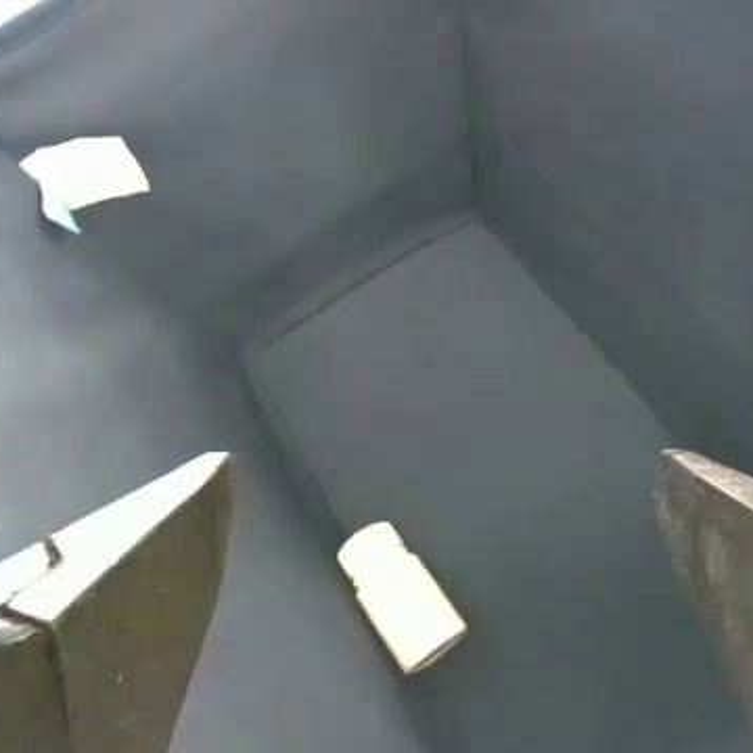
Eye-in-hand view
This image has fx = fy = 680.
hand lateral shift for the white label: left by 6.0 inches
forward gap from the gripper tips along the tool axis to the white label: 8.8 inches
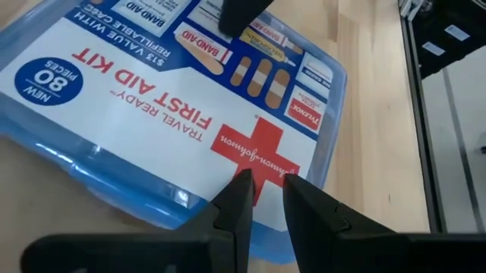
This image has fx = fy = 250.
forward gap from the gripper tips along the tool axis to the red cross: 0.4 inches
